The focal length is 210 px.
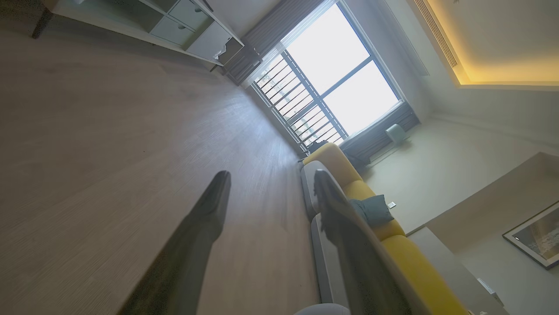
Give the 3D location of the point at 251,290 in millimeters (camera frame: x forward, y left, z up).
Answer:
(872, 108, -573)

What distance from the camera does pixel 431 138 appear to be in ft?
10.713

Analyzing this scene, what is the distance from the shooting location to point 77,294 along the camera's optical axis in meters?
0.434

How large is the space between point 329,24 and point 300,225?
3363mm

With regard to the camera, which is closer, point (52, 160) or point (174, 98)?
point (52, 160)

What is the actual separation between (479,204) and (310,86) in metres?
2.820

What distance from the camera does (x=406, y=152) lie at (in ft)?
11.084

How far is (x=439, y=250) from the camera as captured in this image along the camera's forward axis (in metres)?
1.887

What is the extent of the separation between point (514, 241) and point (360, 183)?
152.6cm

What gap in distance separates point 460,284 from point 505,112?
7.328 feet

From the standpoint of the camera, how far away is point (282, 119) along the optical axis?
12.555 ft

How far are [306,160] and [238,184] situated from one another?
188.4cm

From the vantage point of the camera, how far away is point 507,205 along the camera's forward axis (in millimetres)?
2060

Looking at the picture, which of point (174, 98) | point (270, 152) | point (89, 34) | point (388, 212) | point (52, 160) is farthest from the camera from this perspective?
point (270, 152)

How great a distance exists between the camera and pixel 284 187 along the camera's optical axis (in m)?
2.058

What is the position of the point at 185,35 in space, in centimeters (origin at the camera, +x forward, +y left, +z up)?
(145.7, 63.3, 79.4)

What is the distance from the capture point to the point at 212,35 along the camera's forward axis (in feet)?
5.443

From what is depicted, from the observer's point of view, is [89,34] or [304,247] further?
[304,247]

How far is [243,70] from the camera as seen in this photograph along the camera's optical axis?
10.428 ft

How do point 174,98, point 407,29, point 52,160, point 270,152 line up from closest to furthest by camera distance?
1. point 52,160
2. point 174,98
3. point 270,152
4. point 407,29

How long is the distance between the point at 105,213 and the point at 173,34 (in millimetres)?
1212

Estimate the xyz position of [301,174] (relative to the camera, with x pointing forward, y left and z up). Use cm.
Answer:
(277.8, -30.8, -30.9)

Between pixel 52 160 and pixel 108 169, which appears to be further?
pixel 108 169
